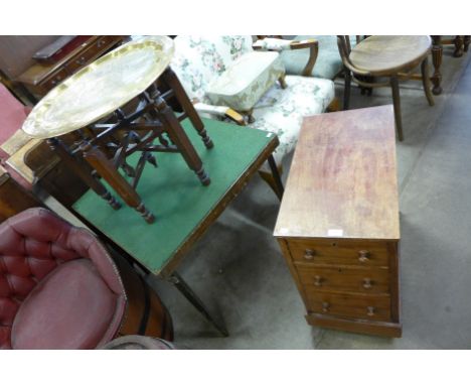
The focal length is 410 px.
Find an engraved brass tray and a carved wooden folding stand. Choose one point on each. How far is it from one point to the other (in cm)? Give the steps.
Engraved brass tray: at (101, 87), depth ≈ 140.7 cm
Carved wooden folding stand: at (118, 124), depth ≈ 138.5 cm
Difference in the image plane ≈ 14.5 cm
Depth difference = 140.7 - 138.5 = 2.2 cm
Distance = √(difference in the image plane² + depth difference²) = √(14.5² + 2.2²) = 14.7 cm
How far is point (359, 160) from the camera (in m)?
1.452
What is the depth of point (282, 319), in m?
1.832
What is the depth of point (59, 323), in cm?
163.1
